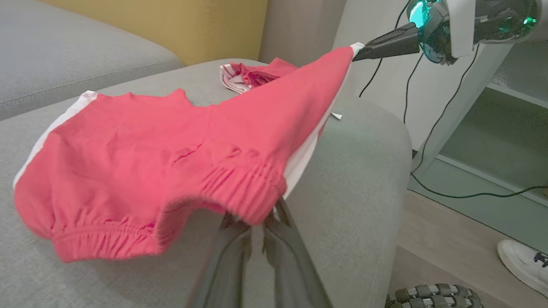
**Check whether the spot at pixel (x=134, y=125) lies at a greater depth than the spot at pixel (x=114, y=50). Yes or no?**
No.

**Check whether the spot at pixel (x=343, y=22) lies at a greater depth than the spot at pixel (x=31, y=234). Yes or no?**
Yes.

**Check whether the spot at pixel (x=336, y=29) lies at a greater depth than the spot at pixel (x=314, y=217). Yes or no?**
Yes.

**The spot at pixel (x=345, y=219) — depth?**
10.8 in.

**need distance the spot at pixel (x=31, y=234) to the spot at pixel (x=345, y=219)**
11.2 in.

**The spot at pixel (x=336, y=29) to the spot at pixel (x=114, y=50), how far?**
31.4 in.

